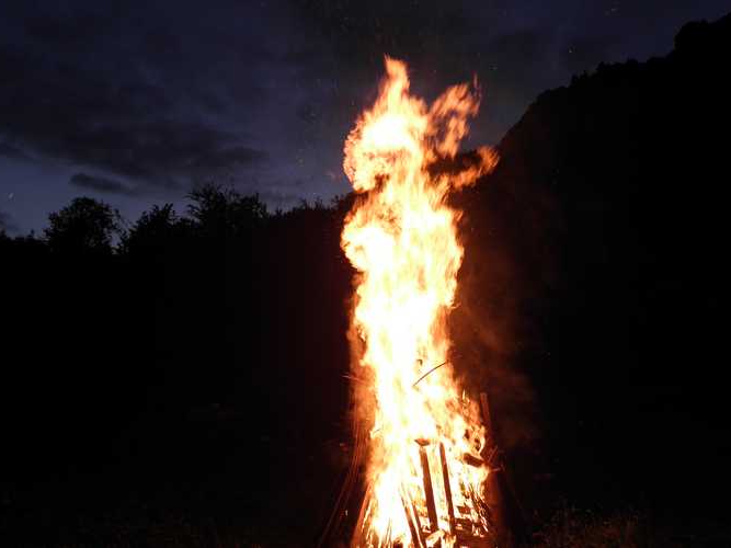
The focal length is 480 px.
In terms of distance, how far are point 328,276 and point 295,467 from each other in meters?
6.72

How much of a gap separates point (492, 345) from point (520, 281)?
1807 mm

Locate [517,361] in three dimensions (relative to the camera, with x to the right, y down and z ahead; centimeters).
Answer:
(362, 208, 1173)

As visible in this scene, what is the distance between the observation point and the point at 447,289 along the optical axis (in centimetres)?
776

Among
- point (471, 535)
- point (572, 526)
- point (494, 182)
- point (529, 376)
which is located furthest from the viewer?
point (494, 182)

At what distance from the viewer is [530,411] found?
1098cm

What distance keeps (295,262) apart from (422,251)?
10292 mm

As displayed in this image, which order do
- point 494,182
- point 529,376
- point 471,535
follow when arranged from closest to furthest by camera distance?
1. point 471,535
2. point 529,376
3. point 494,182

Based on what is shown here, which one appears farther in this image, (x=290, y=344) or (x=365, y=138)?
(x=290, y=344)

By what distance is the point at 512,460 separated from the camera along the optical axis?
10106 mm

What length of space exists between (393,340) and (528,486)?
444cm

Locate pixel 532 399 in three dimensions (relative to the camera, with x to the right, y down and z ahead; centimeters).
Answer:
(375, 283, 1112)

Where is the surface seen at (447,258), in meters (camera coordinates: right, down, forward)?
(1.30, -0.25, 7.77)

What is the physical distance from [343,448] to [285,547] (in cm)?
403

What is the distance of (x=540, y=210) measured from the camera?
12.8 meters

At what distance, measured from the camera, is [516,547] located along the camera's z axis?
19.6ft

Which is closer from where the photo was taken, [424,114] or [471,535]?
[471,535]

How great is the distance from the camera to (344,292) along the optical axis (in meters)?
16.0

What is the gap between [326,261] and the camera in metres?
16.8

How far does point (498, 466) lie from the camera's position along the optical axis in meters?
6.23

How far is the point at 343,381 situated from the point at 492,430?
8.35 metres

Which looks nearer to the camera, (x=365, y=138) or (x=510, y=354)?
(x=365, y=138)

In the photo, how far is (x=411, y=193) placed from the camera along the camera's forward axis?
7710 millimetres
